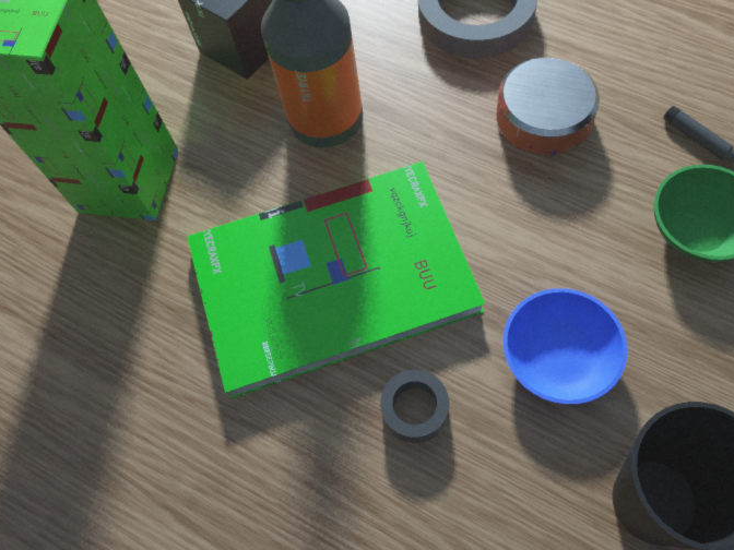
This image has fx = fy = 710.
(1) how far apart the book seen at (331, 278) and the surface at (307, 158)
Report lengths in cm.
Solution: ~13.1 cm
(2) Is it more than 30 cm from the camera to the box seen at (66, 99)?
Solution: yes
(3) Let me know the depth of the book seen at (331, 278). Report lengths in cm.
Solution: ~55.9 cm
